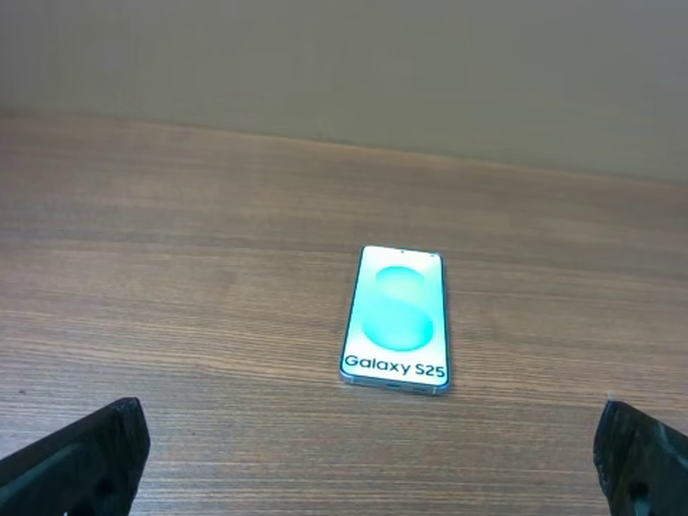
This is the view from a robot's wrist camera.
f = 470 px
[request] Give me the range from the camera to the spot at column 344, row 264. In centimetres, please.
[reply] 38.9 centimetres from the camera.
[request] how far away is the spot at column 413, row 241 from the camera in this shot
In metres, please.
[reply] That's 0.427 metres.
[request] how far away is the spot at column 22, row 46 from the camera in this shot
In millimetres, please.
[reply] It's roughly 557 millimetres from the lens.
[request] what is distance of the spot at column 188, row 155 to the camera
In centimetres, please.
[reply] Approximately 53.1 centimetres.
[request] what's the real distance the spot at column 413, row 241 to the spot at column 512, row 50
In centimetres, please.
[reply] Looks like 27.7 centimetres.
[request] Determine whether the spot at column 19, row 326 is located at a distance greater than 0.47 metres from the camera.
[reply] no
